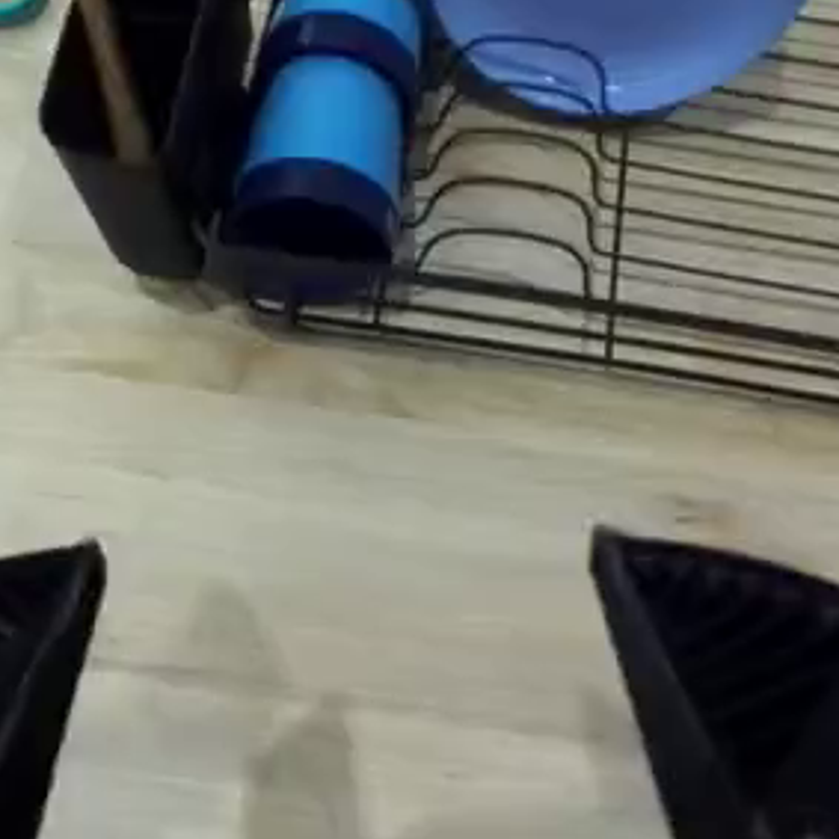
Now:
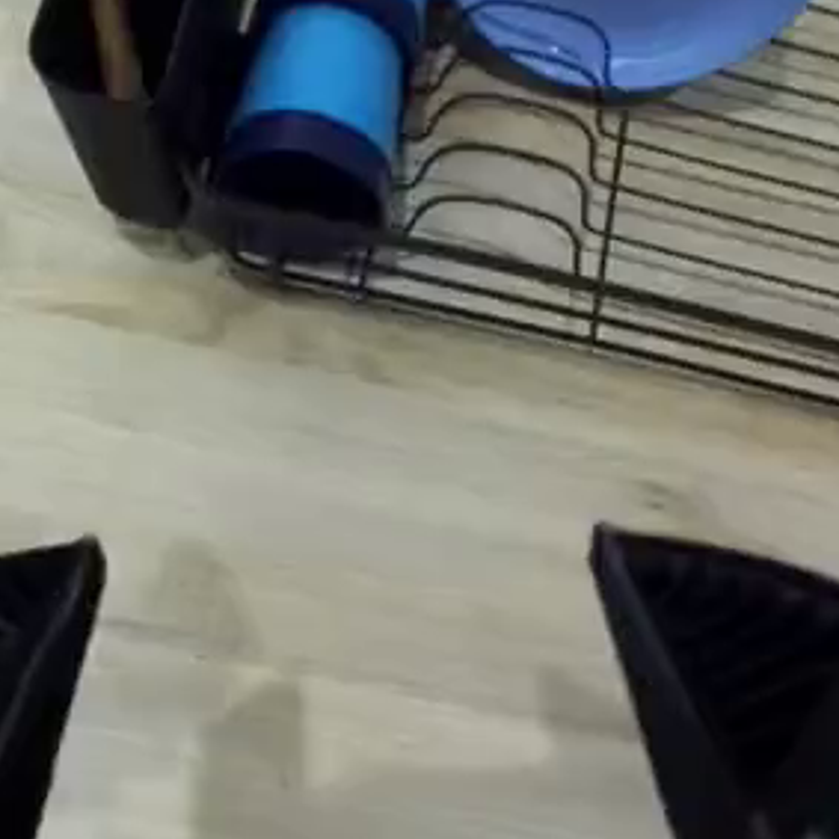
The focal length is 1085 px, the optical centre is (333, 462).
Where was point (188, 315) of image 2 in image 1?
[210, 364]
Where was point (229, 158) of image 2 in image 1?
[237, 209]
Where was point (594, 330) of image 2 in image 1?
[609, 350]
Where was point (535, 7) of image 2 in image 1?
[528, 41]
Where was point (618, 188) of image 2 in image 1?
[623, 209]
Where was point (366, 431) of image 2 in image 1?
[390, 464]
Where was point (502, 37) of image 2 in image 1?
[498, 72]
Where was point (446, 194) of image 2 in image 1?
[452, 228]
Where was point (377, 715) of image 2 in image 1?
[420, 745]
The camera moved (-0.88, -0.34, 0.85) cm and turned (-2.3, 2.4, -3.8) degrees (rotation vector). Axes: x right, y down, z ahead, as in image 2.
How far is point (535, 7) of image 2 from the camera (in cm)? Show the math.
In image 1: (528, 41)
Lens distortion: small
Corrected for the turn = (528, 41) rotated by (2.3, -2.4, 3.8) degrees = (513, 6)
Disparity in x = 513 − 535 = -22 px
Pixels from centre = 513 − 333 = 180 px
Depth = (focal length × move right − pixels from centre × move ahead) ÷ disparity = (1085 × (-0.88) − 180 × 0.85) ÷ (-22) = (-954.8 − 153) ÷ (-22) = -1107.8 ÷ (-22) = 50.4 cm
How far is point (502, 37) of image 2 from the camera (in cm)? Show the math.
In image 1: (498, 72)
Lens distortion: small
Corrected for the turn = (498, 72) rotated by (2.3, -2.4, 3.8) degrees = (481, 35)
Disparity in x = 481 − 502 = -21 px
Pixels from centre = 481 − 333 = 148 px
Depth = (focal length × move right − pixels from centre × move ahead) ÷ disparity = (1085 × (-0.88) − 148 × 0.85) ÷ (-21) = (-954.8 − 125.8) ÷ (-21) = -1080.6 ÷ (-21) = 51.5 cm
